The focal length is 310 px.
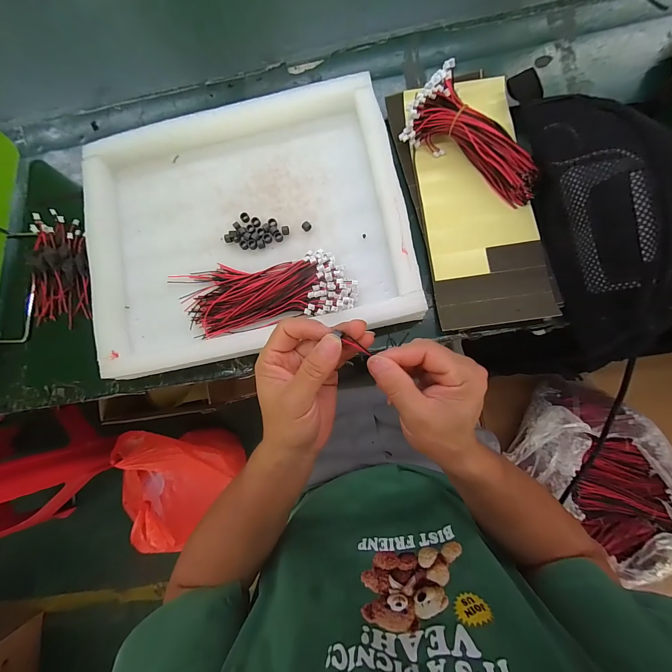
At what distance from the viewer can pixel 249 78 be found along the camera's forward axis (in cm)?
41.3

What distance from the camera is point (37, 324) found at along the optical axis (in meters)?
0.390

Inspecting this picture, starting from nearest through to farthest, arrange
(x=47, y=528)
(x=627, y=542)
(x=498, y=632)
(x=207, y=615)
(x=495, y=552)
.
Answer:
(x=498, y=632) → (x=207, y=615) → (x=495, y=552) → (x=627, y=542) → (x=47, y=528)

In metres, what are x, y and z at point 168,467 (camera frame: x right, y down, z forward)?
(-0.458, 0.360, 0.847)

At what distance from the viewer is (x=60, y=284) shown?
38.5 centimetres

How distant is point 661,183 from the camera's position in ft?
0.862

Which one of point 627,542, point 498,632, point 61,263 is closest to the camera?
point 498,632

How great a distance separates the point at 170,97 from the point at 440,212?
40.2 centimetres

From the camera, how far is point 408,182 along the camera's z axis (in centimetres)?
37.3

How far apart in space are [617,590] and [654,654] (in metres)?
0.049

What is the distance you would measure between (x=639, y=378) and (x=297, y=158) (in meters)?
1.131

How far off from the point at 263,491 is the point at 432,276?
278mm

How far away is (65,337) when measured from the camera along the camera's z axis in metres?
0.383

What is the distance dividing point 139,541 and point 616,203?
108.6 centimetres

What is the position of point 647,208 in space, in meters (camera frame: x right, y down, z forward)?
(0.268, -0.110, 0.267)

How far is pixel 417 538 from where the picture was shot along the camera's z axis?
0.314 meters

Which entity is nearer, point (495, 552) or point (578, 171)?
point (495, 552)

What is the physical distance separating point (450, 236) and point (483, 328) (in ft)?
0.366

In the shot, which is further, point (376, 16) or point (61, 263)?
point (376, 16)

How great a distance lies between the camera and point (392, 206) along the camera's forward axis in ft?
1.093

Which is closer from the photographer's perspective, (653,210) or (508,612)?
(508,612)

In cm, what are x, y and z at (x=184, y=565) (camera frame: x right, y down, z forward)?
(-14.7, 22.1, 29.9)

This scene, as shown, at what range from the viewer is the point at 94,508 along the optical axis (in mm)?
1250
